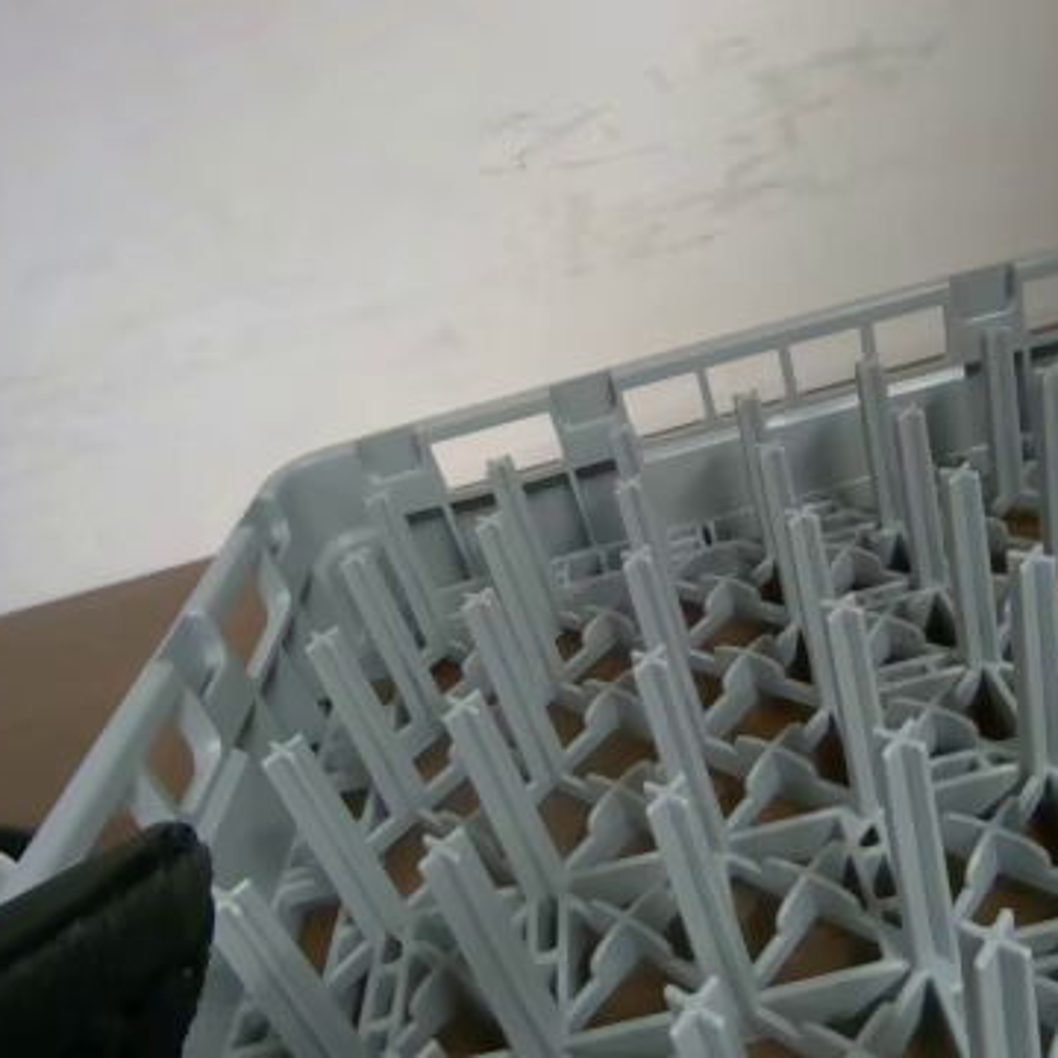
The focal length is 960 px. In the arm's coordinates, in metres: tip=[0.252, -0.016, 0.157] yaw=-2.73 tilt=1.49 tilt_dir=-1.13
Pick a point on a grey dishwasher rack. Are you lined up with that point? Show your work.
Grey dishwasher rack: pixel (903, 677)
Going straight down, the gripper lands: below the image
Gap right in the image ~ 0.048 m
Gap up in the image ~ 0.213 m
Image right, in the arm's axes = (cos(yaw), sin(yaw)) = (cos(-2.73), sin(-2.73)) = (-0.916, -0.400)
Image up, in the arm's axes = (-sin(yaw), cos(yaw)) = (0.400, -0.916)
Move = gap right * image right + gap up * image up = 0.048 * (-0.916, -0.400) + 0.213 * (0.400, -0.916) = (0.041, -0.214) m
New position = tip + move = (0.252, -0.016) + (0.041, -0.214) = (0.293, -0.230) m
Length of the move = sqrt(0.041**2 + (-0.214)**2) = 0.218 m
Lined up (within 0.02 m)? 0.218 >= 0.02, so no
